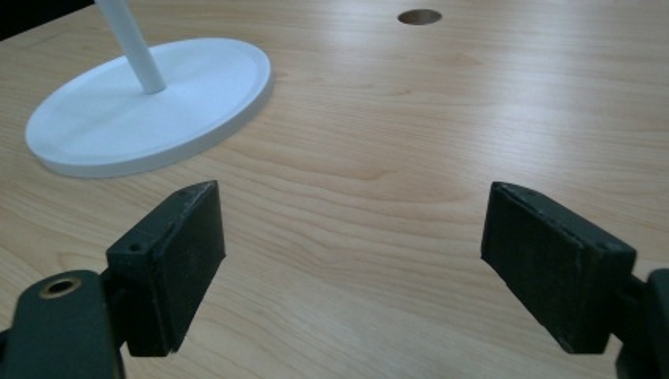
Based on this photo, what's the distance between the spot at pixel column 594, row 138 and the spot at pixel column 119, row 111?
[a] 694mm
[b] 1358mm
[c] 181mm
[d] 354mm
d
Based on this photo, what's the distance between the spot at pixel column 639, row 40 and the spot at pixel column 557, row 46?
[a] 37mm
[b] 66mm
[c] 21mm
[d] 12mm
b
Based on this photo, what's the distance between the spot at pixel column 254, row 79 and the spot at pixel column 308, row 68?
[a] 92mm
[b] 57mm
b
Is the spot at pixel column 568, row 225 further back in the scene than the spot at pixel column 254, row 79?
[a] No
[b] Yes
a
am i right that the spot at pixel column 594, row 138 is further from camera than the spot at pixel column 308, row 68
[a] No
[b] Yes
a
